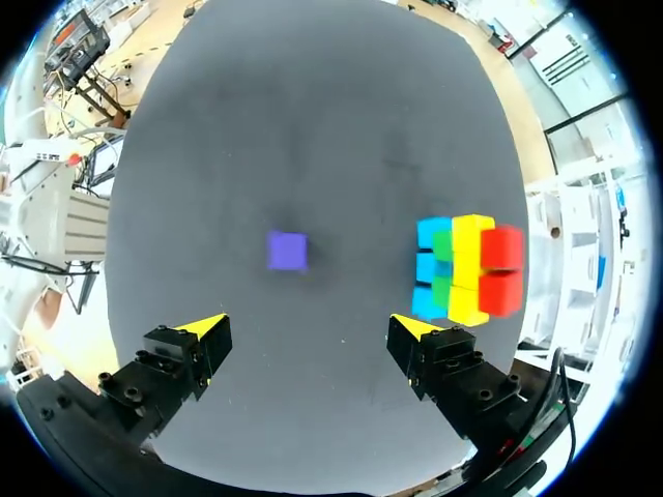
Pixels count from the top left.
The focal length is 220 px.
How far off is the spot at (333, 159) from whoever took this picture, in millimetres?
roughly 219 mm

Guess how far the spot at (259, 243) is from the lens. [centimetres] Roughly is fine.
roughly 20 cm

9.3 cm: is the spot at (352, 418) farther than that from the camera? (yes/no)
yes

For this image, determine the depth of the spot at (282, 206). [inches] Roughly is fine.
roughly 8 in

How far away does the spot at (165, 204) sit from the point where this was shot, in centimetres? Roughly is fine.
roughly 19 cm

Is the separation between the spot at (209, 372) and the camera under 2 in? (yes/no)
no

